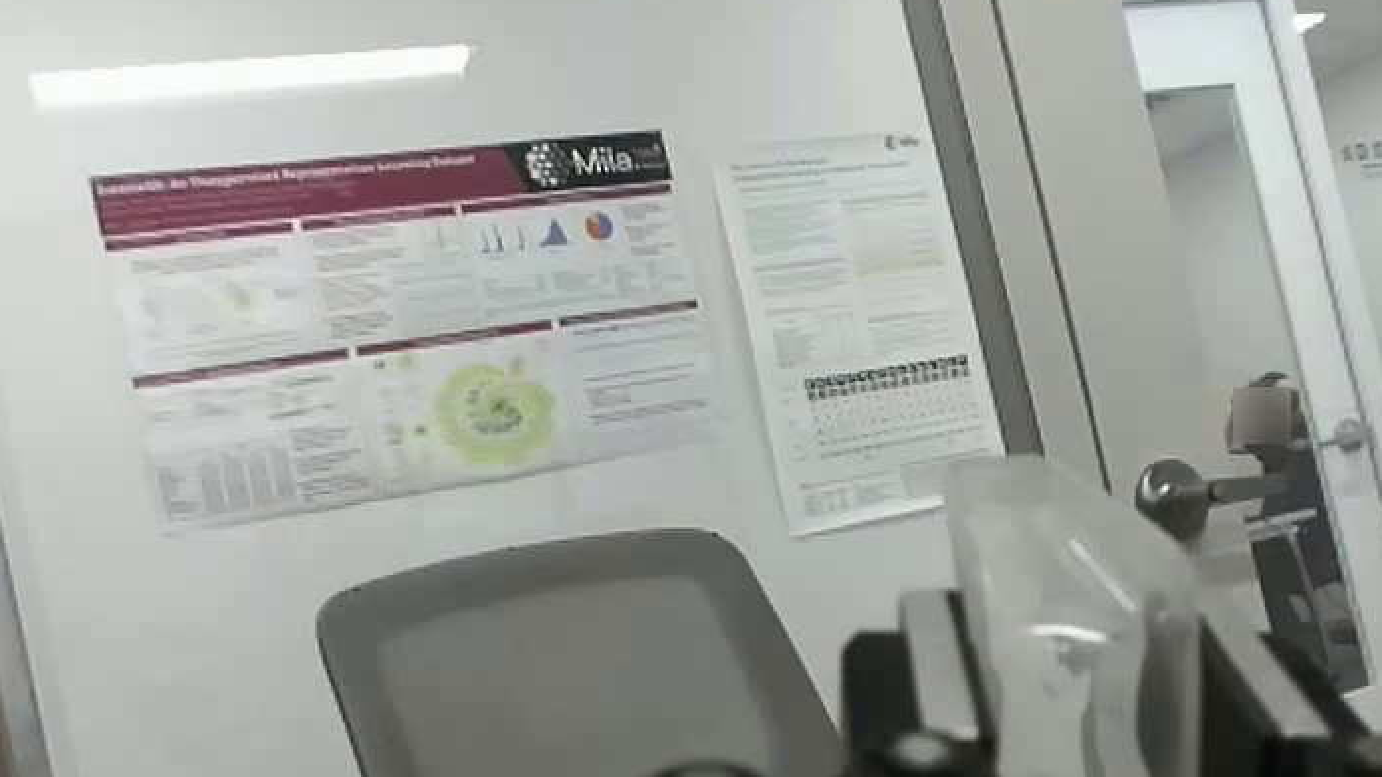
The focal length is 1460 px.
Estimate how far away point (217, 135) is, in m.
1.980
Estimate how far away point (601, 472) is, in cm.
218.6
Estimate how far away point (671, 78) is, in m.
2.155
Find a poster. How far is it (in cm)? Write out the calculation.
Location: (415, 326)
Endpoints: (127, 358), (686, 261)
Span in the image = √((686 - 127)² + (358 - 261)²) = 567 px
Real span ≈ 80.0 cm
Depth = focal length · real span / span in the image = 1460 · 80.0 / 567 = 206.0 cm
